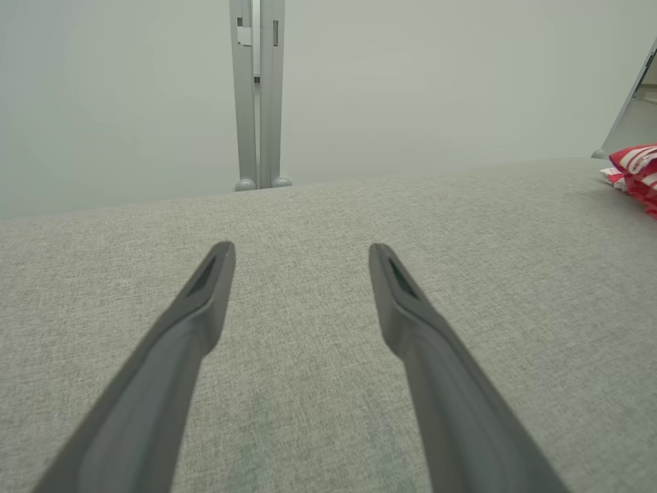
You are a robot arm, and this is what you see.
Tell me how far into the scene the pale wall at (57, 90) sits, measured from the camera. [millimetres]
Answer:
421 millimetres
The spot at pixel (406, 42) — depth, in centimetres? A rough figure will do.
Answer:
58 centimetres
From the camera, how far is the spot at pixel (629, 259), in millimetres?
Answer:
267 millimetres
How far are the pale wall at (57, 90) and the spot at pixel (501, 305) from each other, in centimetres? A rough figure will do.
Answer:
59 centimetres
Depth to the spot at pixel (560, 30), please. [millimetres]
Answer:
681 millimetres
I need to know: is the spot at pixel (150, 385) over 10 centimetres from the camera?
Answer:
No
